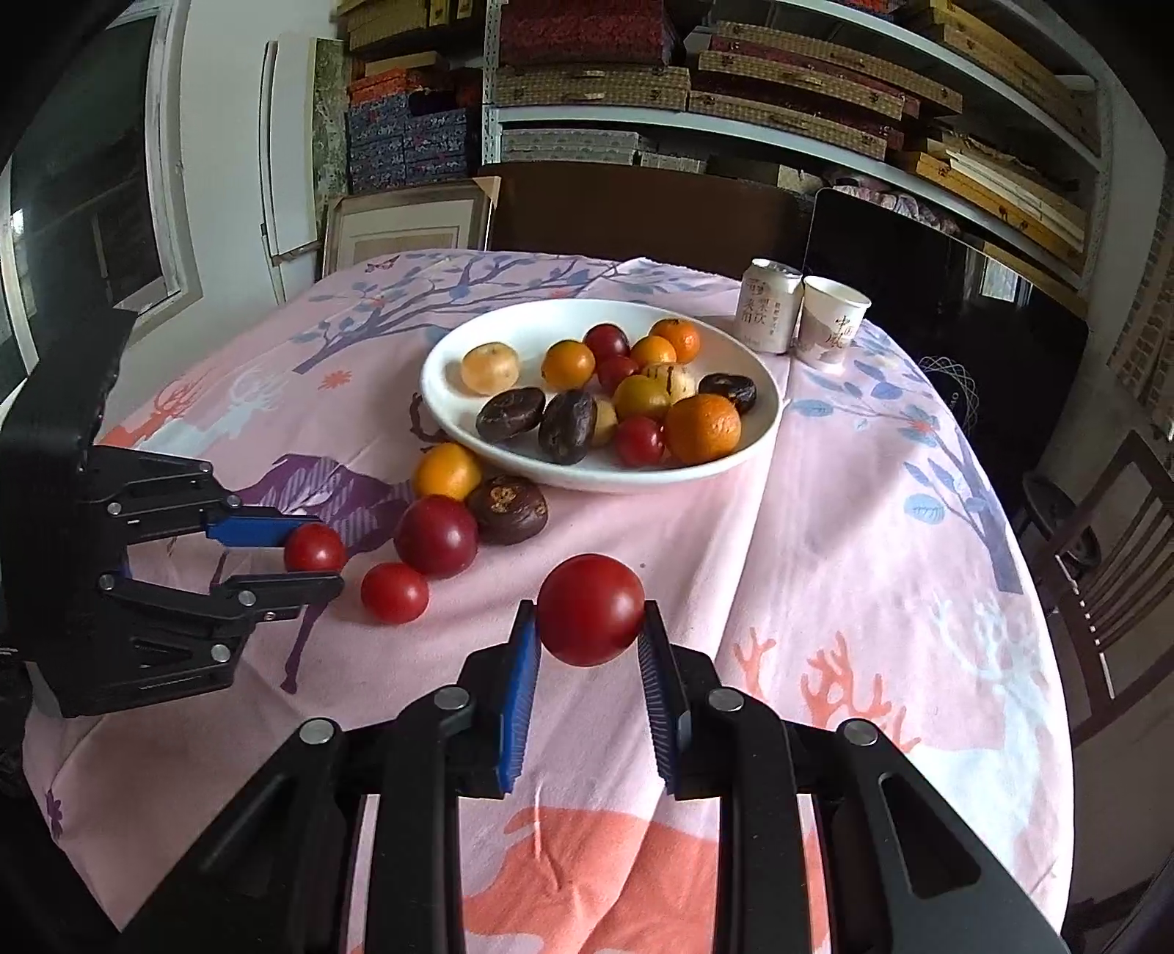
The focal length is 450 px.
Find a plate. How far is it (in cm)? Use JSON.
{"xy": [532, 326], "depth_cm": 38.1}
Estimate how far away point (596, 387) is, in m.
0.334
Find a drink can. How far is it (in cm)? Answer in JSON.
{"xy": [772, 289], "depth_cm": 37.7}
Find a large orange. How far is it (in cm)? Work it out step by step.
Pixel: (703, 428)
Edge pixels: (666, 439), (739, 417)
Span in the image = sqrt((739 - 666)**2 + (439 - 417)**2) = 76 px
Real span ~ 4.5 cm
Distance = focal length * real span / span in the image = 450 * 4.5 / 76 = 26.6 cm
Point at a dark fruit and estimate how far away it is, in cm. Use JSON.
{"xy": [507, 508], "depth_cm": 22.6}
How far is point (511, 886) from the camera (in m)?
0.114
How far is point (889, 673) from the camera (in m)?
0.178
